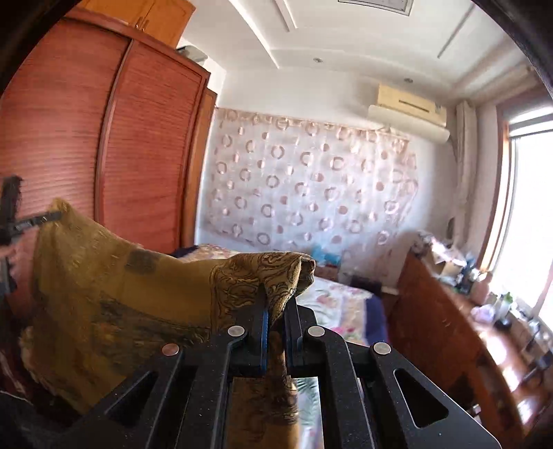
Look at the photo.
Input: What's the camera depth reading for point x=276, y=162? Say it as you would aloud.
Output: Two hundred thirteen centimetres.
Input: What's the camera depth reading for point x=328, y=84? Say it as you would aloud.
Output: One hundred seventy-nine centimetres.
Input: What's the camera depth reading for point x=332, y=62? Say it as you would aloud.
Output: One hundred sixty-two centimetres.
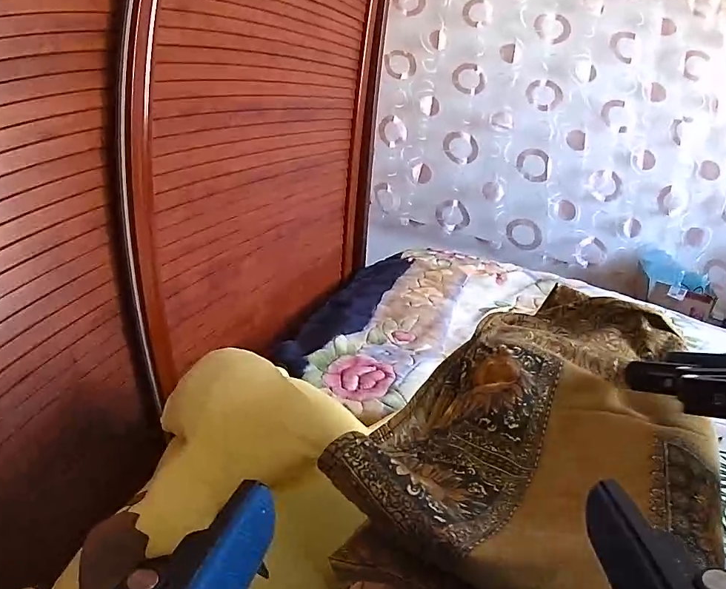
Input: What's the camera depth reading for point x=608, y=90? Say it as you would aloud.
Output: One hundred fifty-one centimetres.
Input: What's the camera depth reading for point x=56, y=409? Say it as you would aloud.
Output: Forty-five centimetres.
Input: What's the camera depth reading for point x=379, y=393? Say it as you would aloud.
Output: Sixty-two centimetres.
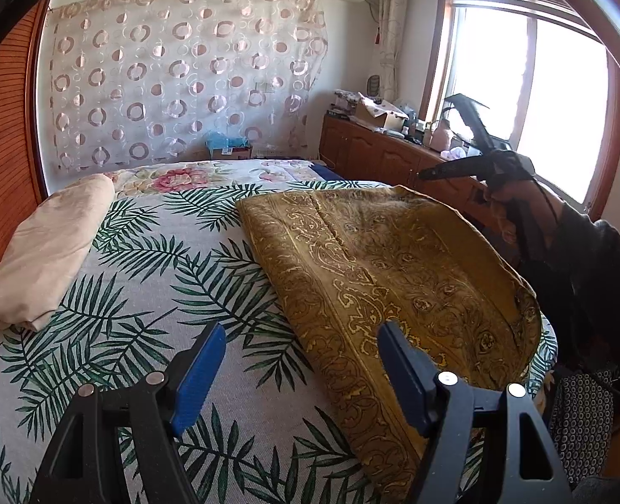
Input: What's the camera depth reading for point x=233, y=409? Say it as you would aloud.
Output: Thirteen centimetres.
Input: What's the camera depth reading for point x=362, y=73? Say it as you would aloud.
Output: One hundred eighty-nine centimetres.
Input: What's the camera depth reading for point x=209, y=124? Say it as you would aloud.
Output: One hundred sixty-five centimetres.
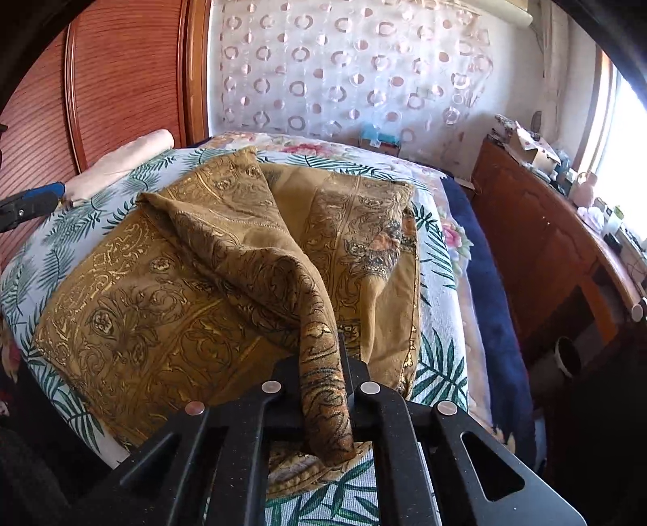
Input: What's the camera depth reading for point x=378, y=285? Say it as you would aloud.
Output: Seventeen centimetres.
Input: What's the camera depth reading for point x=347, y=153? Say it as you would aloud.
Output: One hundred eighteen centimetres.
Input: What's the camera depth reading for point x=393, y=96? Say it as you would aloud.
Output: One hundred forty-seven centimetres.
